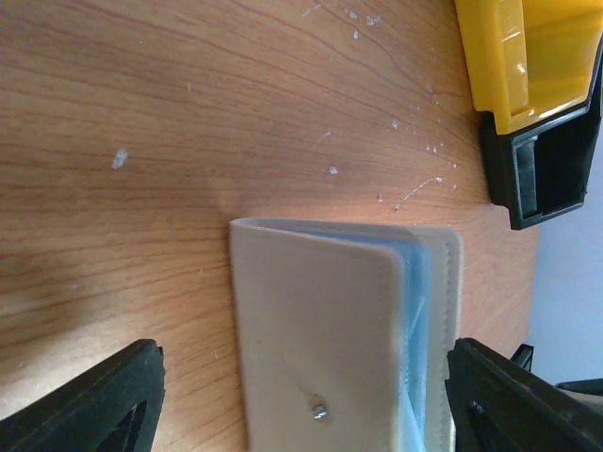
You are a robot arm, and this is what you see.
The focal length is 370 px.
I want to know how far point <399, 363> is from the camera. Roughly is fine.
roughly 0.09 m

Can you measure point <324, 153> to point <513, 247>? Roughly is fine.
roughly 0.43 m

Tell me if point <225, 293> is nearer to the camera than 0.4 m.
yes

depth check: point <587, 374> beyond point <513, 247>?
yes

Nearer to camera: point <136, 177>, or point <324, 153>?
point <136, 177>

